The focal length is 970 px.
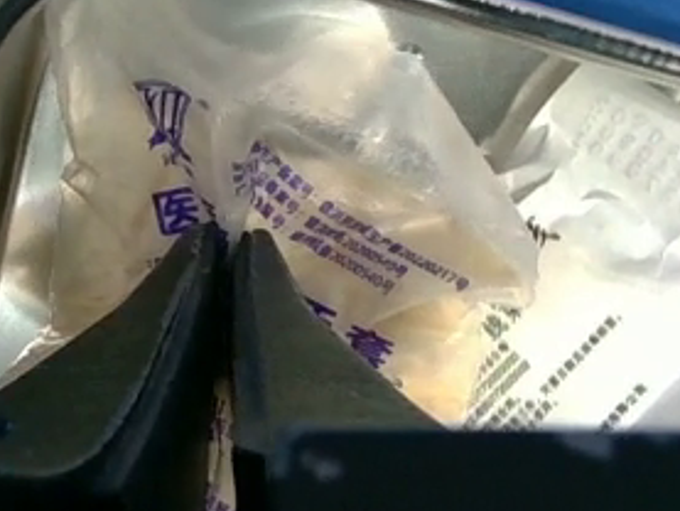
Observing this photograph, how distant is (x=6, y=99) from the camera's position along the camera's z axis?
0.502 ft

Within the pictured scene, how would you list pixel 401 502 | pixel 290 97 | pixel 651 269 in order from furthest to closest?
1. pixel 651 269
2. pixel 290 97
3. pixel 401 502

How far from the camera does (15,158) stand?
0.530 ft

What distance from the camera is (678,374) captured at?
17.0 cm

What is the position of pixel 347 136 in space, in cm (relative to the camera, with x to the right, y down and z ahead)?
(0.1, -1.8, 14.6)

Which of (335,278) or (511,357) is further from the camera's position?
(511,357)

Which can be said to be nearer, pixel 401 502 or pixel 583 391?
pixel 401 502

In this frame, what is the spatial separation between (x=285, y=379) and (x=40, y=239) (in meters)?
0.095

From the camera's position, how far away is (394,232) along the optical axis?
14.8cm

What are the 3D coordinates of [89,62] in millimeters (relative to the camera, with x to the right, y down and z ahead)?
(-40, -31, 149)

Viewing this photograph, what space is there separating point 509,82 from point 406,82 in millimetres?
28

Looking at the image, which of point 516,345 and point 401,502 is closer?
point 401,502

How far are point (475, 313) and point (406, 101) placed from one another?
0.035 m

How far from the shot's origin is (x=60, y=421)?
7.6cm

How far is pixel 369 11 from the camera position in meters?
0.154

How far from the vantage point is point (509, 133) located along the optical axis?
0.565 ft

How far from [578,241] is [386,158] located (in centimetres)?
4.2

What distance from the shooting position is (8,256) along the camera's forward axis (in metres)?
0.170

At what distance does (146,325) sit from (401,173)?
5.8cm

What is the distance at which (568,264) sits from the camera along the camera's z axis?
6.68 inches

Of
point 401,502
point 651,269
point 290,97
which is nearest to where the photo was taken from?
point 401,502

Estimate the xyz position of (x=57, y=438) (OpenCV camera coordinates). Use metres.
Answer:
(-0.021, 0.013, 0.072)

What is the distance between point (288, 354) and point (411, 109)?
0.066 meters
